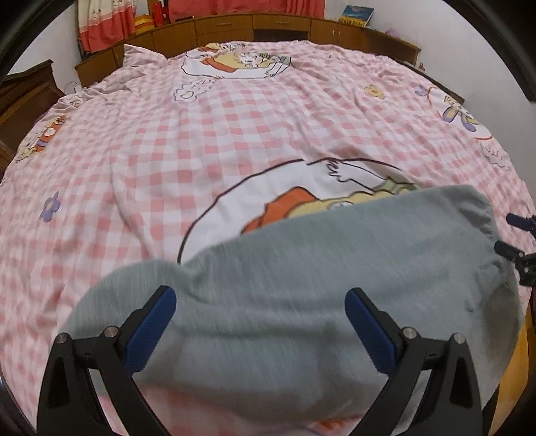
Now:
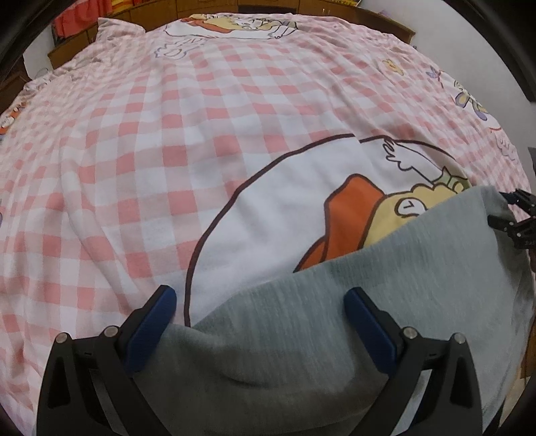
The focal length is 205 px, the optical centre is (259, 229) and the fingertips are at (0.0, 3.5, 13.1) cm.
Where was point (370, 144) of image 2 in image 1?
[316, 165]
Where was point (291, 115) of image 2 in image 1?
[259, 149]
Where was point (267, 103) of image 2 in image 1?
[244, 142]
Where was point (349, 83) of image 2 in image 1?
[315, 117]
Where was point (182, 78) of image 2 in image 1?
[192, 122]
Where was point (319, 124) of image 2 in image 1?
[276, 154]
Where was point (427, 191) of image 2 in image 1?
[364, 196]
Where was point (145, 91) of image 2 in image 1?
[167, 129]
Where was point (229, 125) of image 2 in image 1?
[217, 158]
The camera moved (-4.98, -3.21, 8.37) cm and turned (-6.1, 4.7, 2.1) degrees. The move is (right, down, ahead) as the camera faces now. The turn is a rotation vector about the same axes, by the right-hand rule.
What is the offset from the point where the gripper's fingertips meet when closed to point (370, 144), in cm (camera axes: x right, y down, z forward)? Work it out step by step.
In image 1: (316, 165)
Lens distortion: too large to triangulate
Depth ≈ 15.0 cm
Right of the camera ≈ 9.8 cm
Down from the camera ≈ -7.4 cm
Offset = (right, down, depth) - fingertips = (9.8, -7.4, 15.0) - (0.0, 3.5, 13.1) = (9.8, -10.9, 1.9) cm
Between the fingers? no
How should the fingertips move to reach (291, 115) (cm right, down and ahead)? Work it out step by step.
In image 1: (259, 149)
Lens distortion: significant, but it mostly cancels in the depth
Corrected for the turn = (259, 149) rotated by (6.1, -4.7, -2.1) degrees = (238, 123)
Parallax in x = 238 - 291 = -53 px
Pixels from centre = 238 - 259 = -21 px
Depth = (focal length · move right - pixels from centre · move ahead) / parallax = (205 · (-4.98) - (-21) · 8.37) / (-53) = (-1020.9 - (-175.77)) / (-53) = -845.13 / (-53) = 15.9 cm
Right of the camera ≈ 2.9 cm
Down from the camera ≈ -10.0 cm
Offset = (right, down, depth) - fingertips = (2.9, -10.0, 15.9) - (0.0, 3.5, 13.1) = (2.9, -13.5, 2.8) cm
Between the fingers? no
